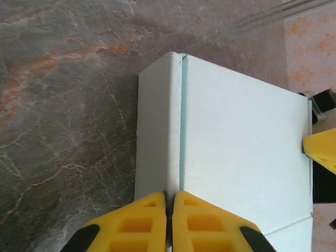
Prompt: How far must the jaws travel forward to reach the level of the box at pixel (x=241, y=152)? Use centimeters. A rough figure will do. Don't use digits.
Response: three centimetres

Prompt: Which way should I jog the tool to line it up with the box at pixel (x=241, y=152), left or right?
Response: right

